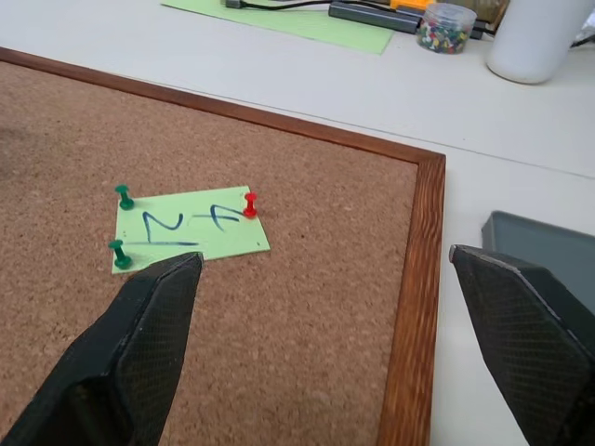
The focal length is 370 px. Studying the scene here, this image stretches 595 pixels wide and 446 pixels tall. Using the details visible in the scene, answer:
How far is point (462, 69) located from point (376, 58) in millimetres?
97

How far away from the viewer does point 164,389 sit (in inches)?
2.94

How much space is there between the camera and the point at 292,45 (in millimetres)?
409

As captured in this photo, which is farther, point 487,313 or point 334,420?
point 334,420

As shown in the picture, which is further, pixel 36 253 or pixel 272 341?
pixel 36 253

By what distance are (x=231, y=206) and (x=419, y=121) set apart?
19.6cm

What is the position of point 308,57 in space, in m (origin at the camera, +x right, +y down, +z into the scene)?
(0.016, -0.178, 0.390)

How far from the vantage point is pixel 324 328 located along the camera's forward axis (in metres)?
0.160

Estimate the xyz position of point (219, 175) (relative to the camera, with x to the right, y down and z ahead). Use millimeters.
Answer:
(-45, -30, 226)

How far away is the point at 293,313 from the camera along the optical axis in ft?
0.538

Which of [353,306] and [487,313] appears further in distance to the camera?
[353,306]

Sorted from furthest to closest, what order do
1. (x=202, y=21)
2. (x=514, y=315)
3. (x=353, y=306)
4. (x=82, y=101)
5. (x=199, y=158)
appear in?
(x=202, y=21) → (x=82, y=101) → (x=199, y=158) → (x=353, y=306) → (x=514, y=315)

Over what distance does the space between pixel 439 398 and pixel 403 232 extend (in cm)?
8.5

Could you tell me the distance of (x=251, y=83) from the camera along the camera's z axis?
0.337m

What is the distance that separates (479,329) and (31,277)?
182 mm

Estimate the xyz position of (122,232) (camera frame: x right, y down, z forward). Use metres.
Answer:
(-0.088, 0.004, 0.188)

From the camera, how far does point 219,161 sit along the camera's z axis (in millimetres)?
235

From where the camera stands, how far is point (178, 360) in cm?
8.3

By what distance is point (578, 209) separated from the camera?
0.252 meters

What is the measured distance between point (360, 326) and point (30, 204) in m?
0.184

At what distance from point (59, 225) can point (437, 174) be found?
0.732ft

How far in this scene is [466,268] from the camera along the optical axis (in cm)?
9.1

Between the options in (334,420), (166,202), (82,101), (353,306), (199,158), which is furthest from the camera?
(82,101)
